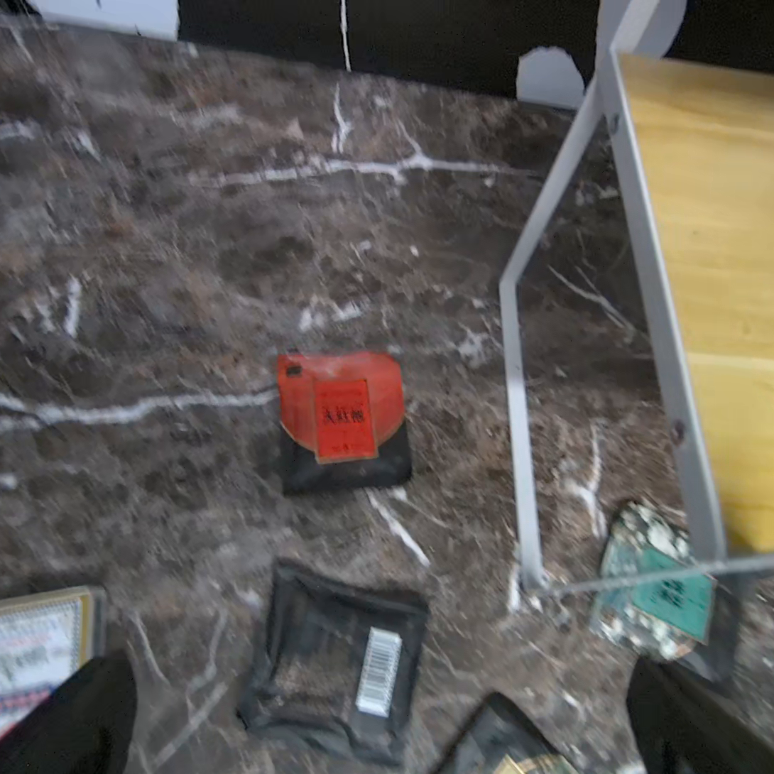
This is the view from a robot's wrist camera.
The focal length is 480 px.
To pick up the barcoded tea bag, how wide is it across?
0.089 m.
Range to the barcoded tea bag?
0.251 m.
